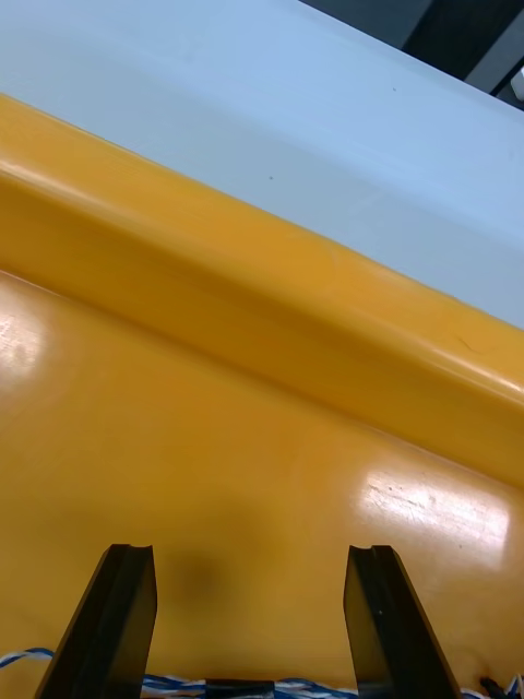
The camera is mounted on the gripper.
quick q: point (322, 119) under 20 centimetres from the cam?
yes

